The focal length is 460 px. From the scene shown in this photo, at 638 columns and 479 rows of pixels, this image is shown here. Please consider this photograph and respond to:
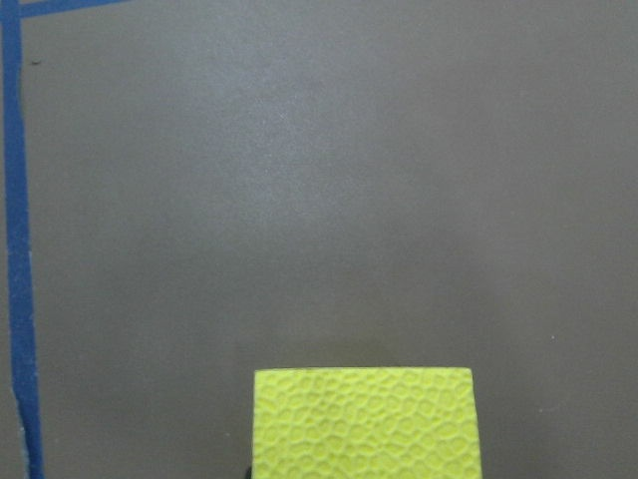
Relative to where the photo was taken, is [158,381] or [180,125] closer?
[158,381]

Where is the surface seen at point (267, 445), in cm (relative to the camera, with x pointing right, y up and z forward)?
(-1.6, -6.6, 14.5)

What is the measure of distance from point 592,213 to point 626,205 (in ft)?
0.063

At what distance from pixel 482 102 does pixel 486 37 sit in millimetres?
46

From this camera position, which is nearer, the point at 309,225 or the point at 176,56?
the point at 309,225

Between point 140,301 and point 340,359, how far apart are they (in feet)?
0.297

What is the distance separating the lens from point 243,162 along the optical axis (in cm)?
22.7

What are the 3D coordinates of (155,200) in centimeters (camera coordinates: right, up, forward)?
(-7.8, 1.8, 21.8)

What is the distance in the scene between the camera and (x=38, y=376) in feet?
0.618

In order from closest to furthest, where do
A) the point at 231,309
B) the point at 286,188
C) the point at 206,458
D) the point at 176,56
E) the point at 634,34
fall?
the point at 206,458, the point at 231,309, the point at 286,188, the point at 176,56, the point at 634,34

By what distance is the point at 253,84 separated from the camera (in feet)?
0.800

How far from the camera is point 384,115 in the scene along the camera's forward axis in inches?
9.46

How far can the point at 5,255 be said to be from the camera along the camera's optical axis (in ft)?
0.674

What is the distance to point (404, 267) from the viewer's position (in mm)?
211

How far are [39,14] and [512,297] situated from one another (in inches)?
11.45

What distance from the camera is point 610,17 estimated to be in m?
0.272

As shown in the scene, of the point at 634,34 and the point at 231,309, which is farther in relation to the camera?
the point at 634,34

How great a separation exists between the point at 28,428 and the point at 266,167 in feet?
0.489

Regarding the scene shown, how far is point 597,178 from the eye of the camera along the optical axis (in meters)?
0.233

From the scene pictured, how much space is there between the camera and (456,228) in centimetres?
22.0

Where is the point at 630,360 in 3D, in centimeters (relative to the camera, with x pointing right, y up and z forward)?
(13.7, -5.4, 20.1)

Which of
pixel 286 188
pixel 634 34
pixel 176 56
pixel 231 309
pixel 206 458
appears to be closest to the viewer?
pixel 206 458

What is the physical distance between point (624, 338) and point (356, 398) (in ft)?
0.445
